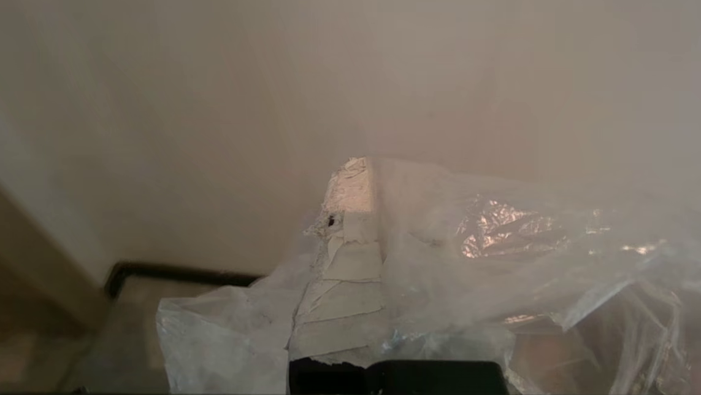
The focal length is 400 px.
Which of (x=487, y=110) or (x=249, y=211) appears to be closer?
(x=487, y=110)

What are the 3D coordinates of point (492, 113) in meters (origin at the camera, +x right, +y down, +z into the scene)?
(0.167, -0.099, 0.473)

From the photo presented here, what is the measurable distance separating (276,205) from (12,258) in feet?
1.304

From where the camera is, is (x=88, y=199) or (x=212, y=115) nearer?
(x=212, y=115)

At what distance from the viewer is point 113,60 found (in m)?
0.461

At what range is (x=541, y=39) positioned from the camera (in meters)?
0.403

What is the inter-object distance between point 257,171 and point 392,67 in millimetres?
256

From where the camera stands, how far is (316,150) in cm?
54.3

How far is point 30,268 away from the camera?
23.79 inches

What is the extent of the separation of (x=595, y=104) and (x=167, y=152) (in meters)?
0.560

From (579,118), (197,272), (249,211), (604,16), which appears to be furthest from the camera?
(197,272)

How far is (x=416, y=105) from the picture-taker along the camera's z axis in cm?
47.3

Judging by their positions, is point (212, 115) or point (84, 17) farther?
point (212, 115)

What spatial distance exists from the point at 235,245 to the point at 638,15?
2.203 feet

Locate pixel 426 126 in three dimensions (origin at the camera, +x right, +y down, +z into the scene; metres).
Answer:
(0.094, -0.088, 0.495)

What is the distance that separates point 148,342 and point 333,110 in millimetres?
604

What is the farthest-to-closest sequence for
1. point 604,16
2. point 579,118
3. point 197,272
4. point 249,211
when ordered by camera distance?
1. point 197,272
2. point 249,211
3. point 579,118
4. point 604,16

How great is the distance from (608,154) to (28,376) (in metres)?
1.023

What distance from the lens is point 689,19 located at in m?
0.378

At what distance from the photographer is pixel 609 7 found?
1.230ft

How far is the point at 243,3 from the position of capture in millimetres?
398

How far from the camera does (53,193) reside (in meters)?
0.648

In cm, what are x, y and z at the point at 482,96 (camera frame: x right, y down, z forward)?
(15.0, -11.5, 45.7)
